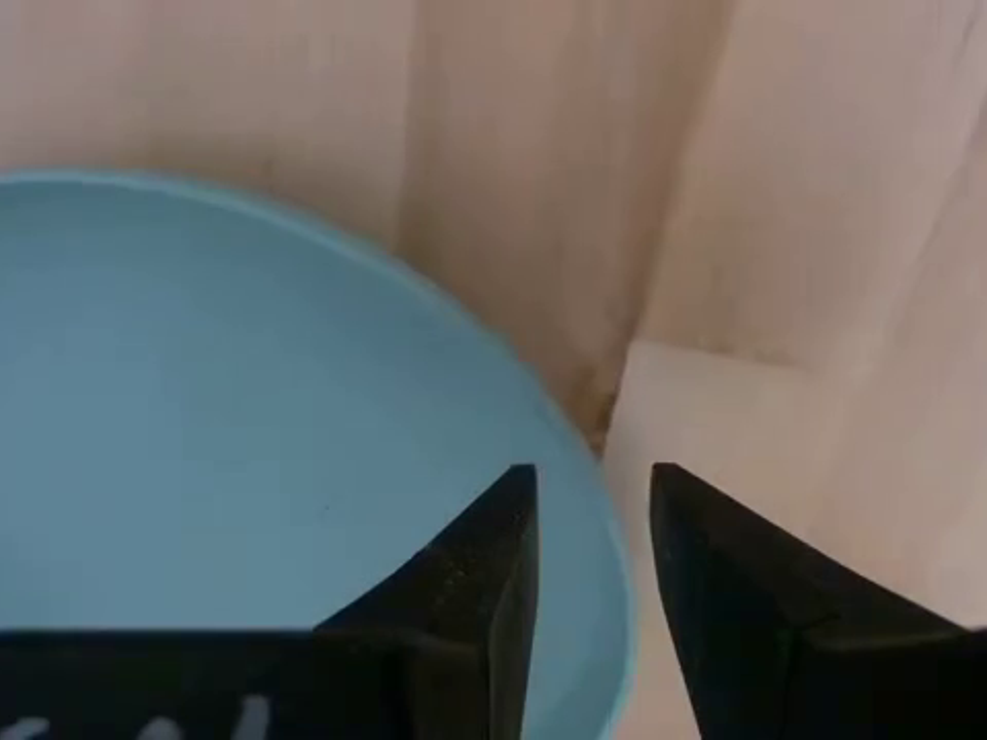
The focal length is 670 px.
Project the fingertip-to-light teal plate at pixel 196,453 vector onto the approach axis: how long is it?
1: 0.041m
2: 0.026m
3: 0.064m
2
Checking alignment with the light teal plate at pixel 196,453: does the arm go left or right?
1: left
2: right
1
